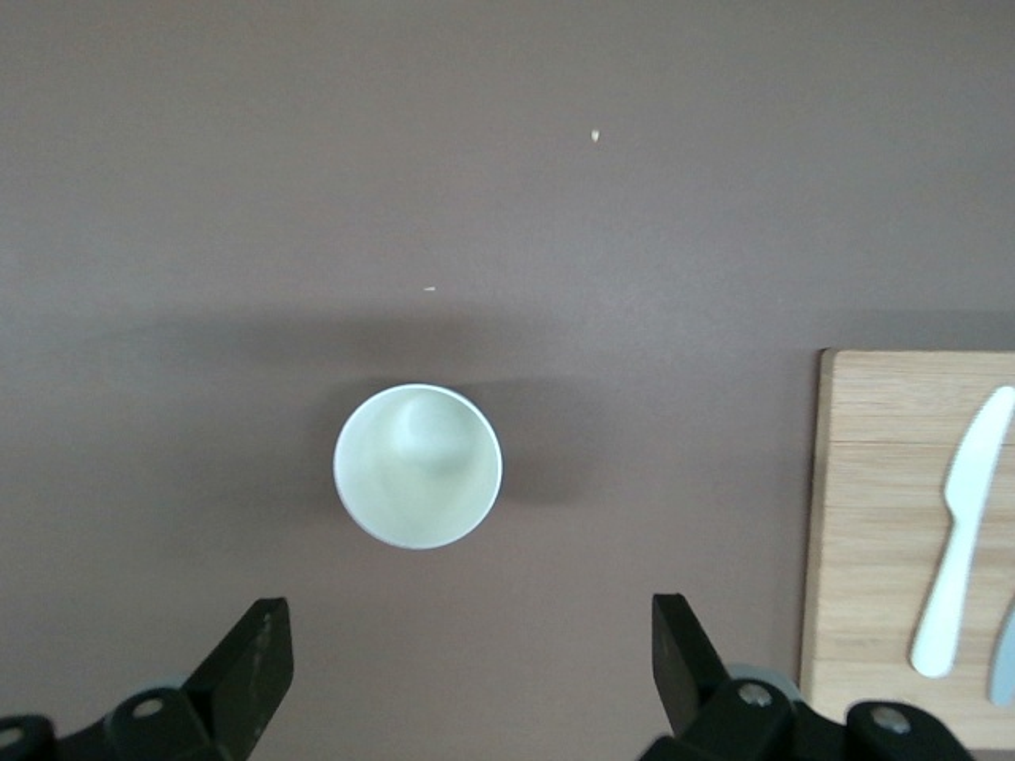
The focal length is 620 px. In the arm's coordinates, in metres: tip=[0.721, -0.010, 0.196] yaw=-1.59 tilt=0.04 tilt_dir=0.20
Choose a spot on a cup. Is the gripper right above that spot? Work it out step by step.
Cup: at (416, 463)
Going straight down, the gripper lands at: (486, 498)
Gap right in the picture: about -0.043 m
Gap up in the picture: about 0.000 m
Picture right, in the arm's axes = (cos(yaw), sin(yaw)) = (cos(-1.59), sin(-1.59)) = (-0.019, -1.000)
Picture up, in the arm's axes = (-sin(yaw), cos(yaw)) = (1.000, -0.019)
Move = gap right * picture right + gap up * picture up = -0.043 * (-0.019, -1.000) + 0.000 * (1.000, -0.019) = (0.001, 0.043) m
Target = tip + move = (0.721, -0.010) + (0.001, 0.043) = (0.722, 0.033) m
Length of the move = sqrt(0.001^2 + 0.043^2) = 0.043 m
Lined up (within 0.02 m)? 0.043 >= 0.02, so no
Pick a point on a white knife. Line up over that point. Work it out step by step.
White knife: at (960, 547)
Going straight down, the gripper lands at: (486, 498)
Gap right in the picture: about 0.264 m
Gap up in the picture: about -0.051 m
Picture right, in the arm's axes = (cos(yaw), sin(yaw)) = (cos(-1.59), sin(-1.59)) = (-0.019, -1.000)
Picture up, in the arm's axes = (-sin(yaw), cos(yaw)) = (1.000, -0.019)
Move = gap right * picture right + gap up * picture up = 0.264 * (-0.019, -1.000) + (-0.051) * (1.000, -0.019) = (-0.056, -0.263) m
Target = tip + move = (0.721, -0.010) + (-0.056, -0.263) = (0.665, -0.273) m
Length of the move = sqrt((-0.056)^2 + (-0.263)^2) = 0.269 m
Already lined up (within 0.02 m)? 0.269 >= 0.02, so no
